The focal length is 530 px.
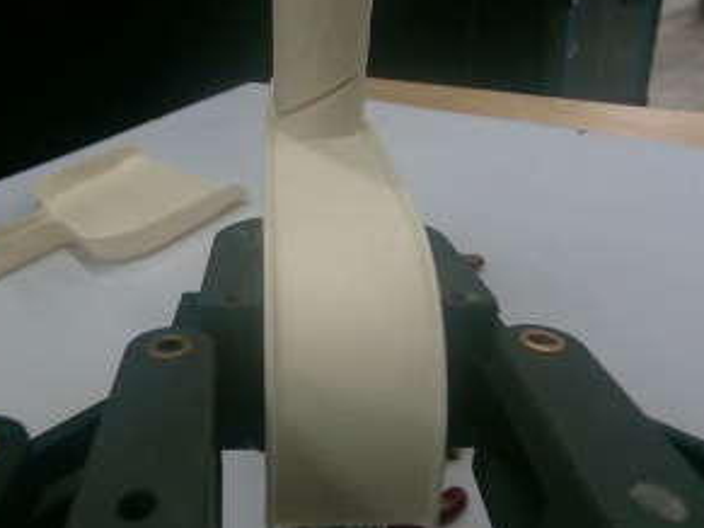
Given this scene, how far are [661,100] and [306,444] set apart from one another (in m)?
2.39

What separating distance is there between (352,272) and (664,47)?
3074mm

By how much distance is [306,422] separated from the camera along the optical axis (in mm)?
69

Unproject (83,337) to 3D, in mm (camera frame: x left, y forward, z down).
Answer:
(131, 242, 36)

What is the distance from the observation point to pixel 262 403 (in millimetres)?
78

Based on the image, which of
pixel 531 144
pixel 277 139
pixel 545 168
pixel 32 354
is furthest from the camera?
pixel 531 144

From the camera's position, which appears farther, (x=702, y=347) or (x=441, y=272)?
(x=702, y=347)

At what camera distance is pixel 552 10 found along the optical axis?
140.0cm

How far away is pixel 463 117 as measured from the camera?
1.344 feet

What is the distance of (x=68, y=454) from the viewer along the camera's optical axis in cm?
6.3

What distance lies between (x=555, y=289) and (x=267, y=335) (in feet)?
0.59

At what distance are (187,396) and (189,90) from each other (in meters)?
0.80

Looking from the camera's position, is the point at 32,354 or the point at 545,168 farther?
the point at 545,168

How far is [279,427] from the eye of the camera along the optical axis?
69 mm

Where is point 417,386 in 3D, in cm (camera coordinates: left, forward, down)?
(-0.8, 7.1, 1.6)

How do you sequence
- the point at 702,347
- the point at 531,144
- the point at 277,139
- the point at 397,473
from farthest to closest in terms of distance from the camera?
the point at 531,144 > the point at 702,347 > the point at 277,139 > the point at 397,473

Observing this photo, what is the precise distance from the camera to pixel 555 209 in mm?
278

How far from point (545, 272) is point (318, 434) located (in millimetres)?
189

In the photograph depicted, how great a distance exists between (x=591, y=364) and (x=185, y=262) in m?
0.25

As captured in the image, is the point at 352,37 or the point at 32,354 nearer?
the point at 352,37

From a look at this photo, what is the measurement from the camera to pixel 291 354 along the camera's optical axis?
0.07 metres

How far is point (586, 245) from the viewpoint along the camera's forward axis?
248 mm

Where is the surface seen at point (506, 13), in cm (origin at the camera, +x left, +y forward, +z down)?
(-37.3, 134.7, -61.4)
